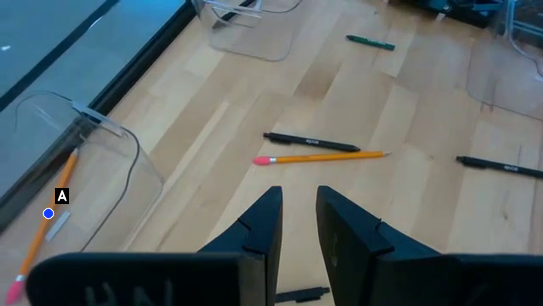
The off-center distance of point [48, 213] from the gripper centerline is 31.1 cm to the left.
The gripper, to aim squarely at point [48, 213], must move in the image down.
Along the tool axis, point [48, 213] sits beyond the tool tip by 21.6 cm.
